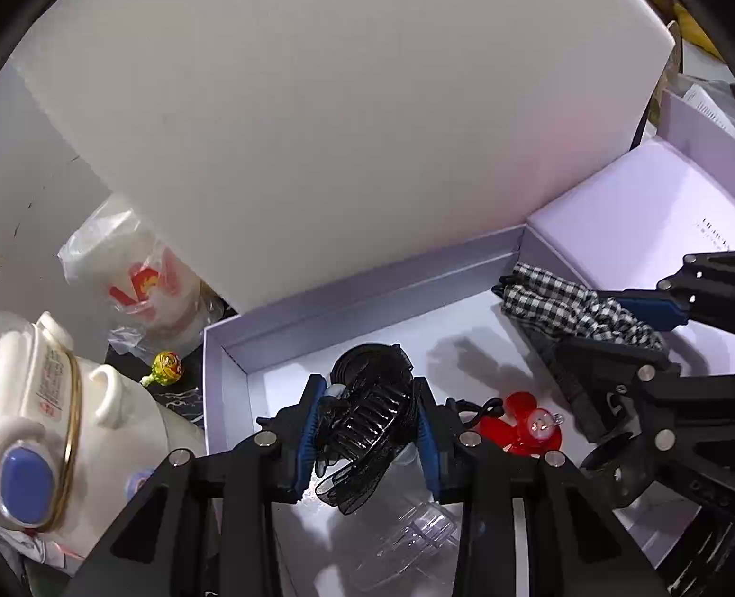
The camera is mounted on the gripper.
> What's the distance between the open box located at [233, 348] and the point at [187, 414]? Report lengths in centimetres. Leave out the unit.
7.5
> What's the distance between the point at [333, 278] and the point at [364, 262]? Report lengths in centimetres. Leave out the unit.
1.9
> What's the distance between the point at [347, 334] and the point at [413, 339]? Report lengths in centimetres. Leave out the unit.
4.5
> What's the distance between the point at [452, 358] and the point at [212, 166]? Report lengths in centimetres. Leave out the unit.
16.7
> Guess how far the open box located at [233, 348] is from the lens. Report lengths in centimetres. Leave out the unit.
16.7
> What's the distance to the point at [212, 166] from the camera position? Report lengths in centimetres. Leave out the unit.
7.0
